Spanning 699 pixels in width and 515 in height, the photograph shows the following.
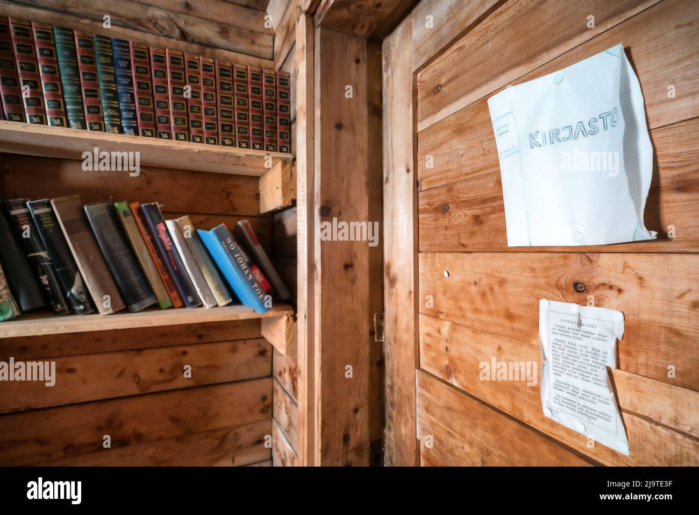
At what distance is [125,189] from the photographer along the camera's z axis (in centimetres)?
109

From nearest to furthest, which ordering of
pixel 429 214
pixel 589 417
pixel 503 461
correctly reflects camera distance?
pixel 589 417 < pixel 503 461 < pixel 429 214

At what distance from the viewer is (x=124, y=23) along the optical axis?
1.05m

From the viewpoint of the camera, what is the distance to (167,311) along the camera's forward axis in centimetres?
89

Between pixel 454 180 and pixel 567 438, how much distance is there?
18.9 inches

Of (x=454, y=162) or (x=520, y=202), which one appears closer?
(x=520, y=202)

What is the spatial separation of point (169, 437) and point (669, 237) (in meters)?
1.38

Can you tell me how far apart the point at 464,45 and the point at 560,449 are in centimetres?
73

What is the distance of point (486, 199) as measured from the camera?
615 mm

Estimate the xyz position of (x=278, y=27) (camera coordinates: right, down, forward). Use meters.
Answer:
(-0.26, -0.83, 1.21)

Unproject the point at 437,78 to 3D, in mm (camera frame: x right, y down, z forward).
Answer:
(195, -393, 745)

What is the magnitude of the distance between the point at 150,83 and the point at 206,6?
470 millimetres

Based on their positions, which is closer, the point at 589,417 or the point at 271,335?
the point at 589,417

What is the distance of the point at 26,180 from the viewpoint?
98cm

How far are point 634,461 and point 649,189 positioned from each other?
340 millimetres

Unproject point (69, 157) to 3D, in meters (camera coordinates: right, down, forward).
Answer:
(-0.84, -0.30, 1.01)

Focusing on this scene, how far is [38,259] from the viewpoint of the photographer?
83cm

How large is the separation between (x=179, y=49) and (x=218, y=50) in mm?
122

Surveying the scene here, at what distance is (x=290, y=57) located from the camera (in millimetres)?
1108

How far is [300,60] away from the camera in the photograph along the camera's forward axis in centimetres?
93

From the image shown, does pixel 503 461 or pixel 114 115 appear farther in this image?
pixel 114 115

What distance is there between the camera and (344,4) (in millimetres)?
812
